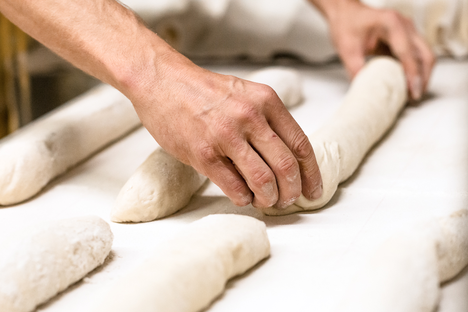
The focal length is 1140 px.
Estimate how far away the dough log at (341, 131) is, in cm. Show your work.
Edge pixels: (396, 60), (275, 215)
Actual size ~ 18.8 cm
Apparent size = sqrt((396 - 275)**2 + (215 - 60)**2) = 197 px
Depth = focal length * actual size / apparent size = 1140 * 18.8 / 197 = 108.8 cm
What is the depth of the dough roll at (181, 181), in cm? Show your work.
Edge pixels: (122, 221), (289, 68)
Actual size ~ 19.8 cm
Apparent size = sqrt((289 - 122)**2 + (221 - 68)**2) = 226 px
Depth = focal length * actual size / apparent size = 1140 * 19.8 / 226 = 99.9 cm
